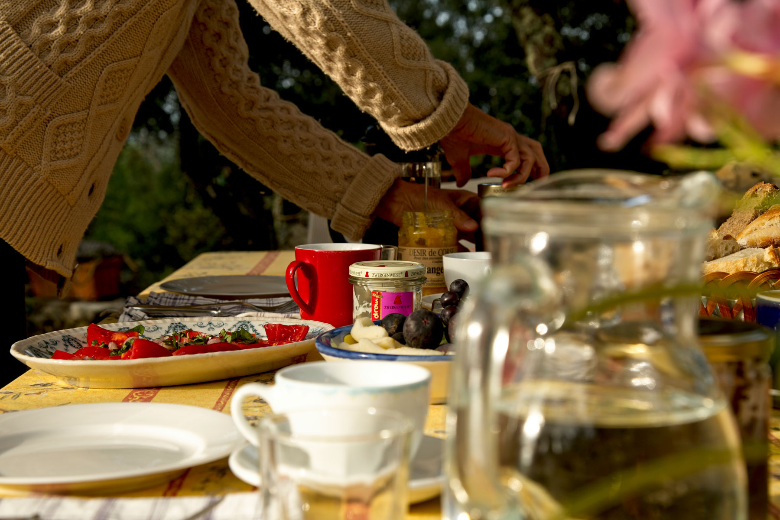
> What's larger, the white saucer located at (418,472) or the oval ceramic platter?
the oval ceramic platter
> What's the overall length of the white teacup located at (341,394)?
about 0.137 m
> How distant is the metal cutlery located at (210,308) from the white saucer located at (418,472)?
about 0.816 m
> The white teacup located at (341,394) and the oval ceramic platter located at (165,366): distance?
about 0.365 m
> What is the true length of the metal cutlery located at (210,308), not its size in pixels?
about 0.226 m
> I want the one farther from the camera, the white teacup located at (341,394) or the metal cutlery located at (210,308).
the metal cutlery
